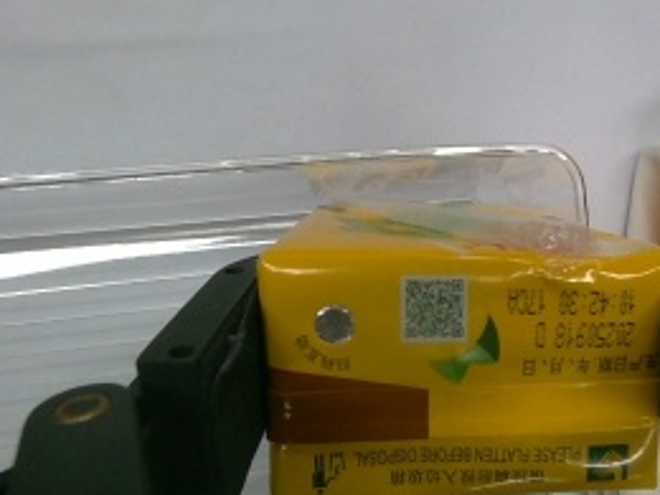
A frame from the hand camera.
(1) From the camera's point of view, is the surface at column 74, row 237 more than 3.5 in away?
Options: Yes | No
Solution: Yes
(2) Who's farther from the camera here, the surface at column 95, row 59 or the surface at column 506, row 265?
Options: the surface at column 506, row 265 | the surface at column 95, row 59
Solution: the surface at column 95, row 59
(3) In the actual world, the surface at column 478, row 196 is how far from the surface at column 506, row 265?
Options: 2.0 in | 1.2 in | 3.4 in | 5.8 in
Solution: 5.8 in
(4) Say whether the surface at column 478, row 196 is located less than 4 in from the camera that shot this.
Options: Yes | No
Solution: No
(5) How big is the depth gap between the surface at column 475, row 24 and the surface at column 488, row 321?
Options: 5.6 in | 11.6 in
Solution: 5.6 in
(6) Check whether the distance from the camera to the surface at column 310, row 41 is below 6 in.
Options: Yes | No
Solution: No
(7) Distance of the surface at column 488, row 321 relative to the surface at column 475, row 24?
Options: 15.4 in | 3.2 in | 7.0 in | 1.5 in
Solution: 7.0 in
